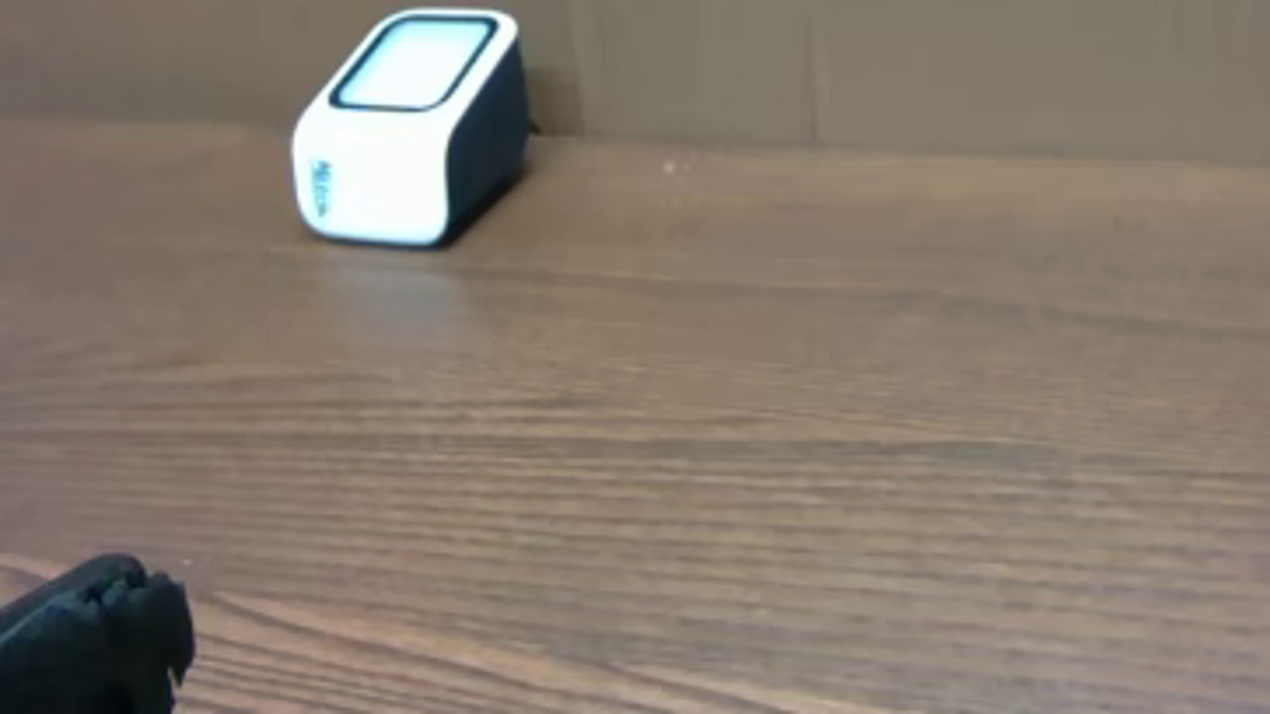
(1) How much distance separates the camera from the white box-shaped barcode scanner near [411, 134]? Measure in m.
Solution: It's 0.553 meters away.
(2) How much is the width of the white box-shaped barcode scanner near [411, 134]? Measure in m.
Solution: It measures about 0.116 meters.
